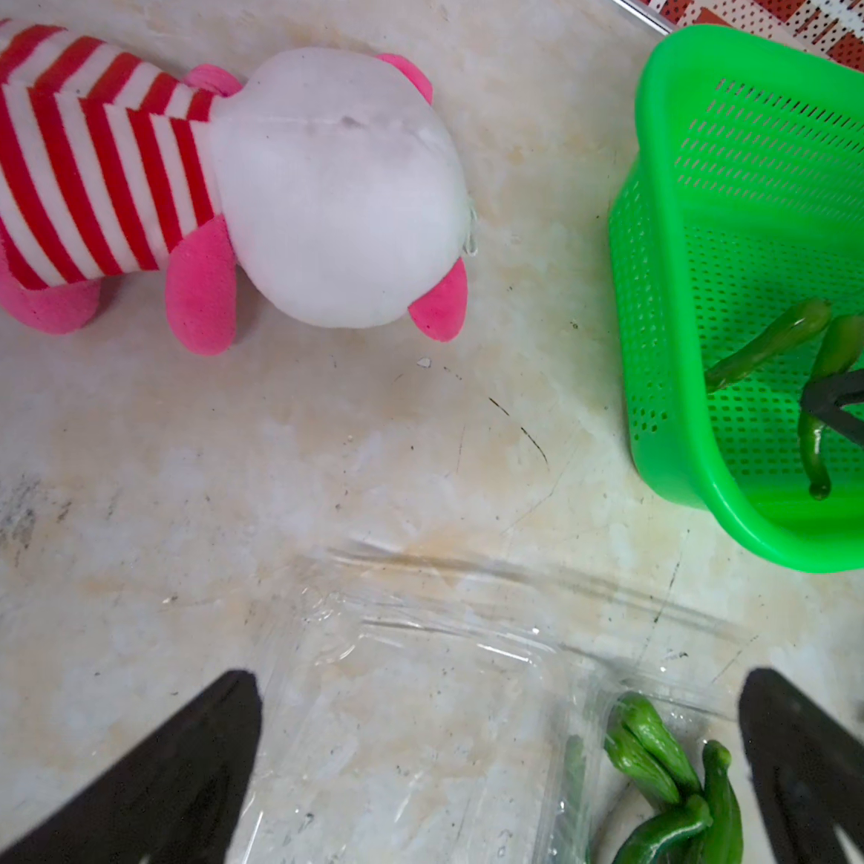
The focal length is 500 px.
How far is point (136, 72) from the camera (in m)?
0.18
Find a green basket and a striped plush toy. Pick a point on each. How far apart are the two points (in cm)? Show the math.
Green basket: at (807, 182), depth ≈ 36.1 cm
Striped plush toy: at (110, 169), depth ≈ 17.4 cm
Offset across the image ≈ 36.8 cm
Depth offset = 36.1 - 17.4 = 18.7 cm
Straight-line distance = √(offset across the image² + depth offset²) = √(36.8² + 18.7²) = 41.3 cm
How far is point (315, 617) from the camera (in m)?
0.23
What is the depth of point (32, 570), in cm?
19.9
